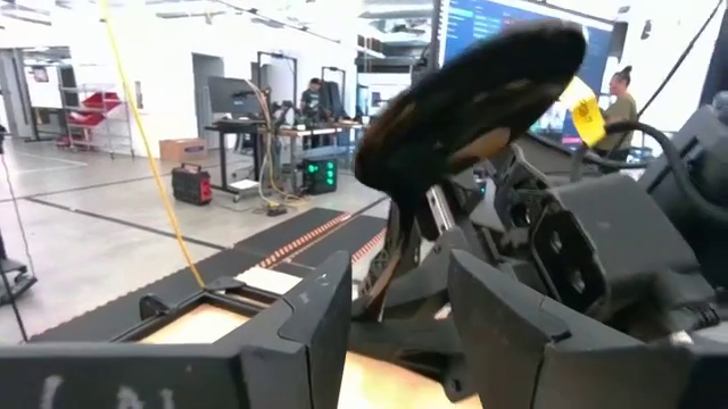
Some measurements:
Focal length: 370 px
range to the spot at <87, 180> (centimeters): 458
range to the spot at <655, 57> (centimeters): 393
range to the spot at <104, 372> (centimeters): 4
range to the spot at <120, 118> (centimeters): 546
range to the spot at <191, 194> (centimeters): 412
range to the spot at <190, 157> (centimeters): 516
